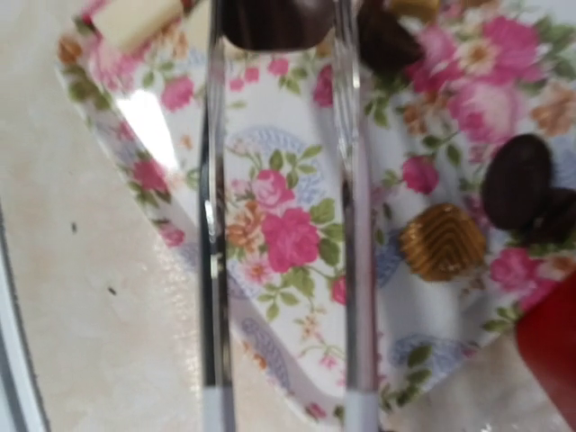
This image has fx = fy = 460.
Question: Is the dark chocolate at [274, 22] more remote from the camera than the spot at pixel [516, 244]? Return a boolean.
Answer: False

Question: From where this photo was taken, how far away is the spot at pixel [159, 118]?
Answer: Approx. 19 cm.

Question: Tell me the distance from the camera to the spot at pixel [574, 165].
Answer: Approx. 17 cm.

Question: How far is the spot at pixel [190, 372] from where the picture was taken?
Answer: Approx. 19 cm.

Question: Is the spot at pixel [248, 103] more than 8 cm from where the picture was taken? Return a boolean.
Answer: True

